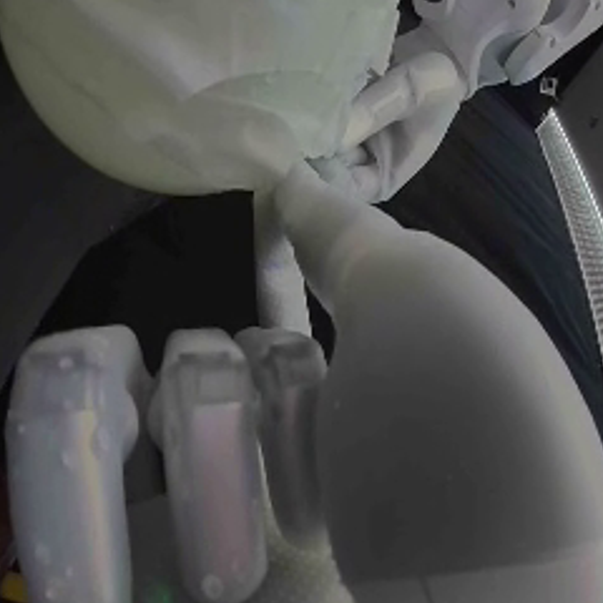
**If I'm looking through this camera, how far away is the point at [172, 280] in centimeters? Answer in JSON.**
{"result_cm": 59}

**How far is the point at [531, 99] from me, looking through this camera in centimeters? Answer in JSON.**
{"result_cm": 200}

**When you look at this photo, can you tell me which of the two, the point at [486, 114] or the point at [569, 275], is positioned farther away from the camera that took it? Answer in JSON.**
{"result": "point at [486, 114]"}

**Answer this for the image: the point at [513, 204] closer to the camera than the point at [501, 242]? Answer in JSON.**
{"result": false}

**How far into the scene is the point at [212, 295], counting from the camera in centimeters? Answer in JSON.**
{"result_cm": 60}

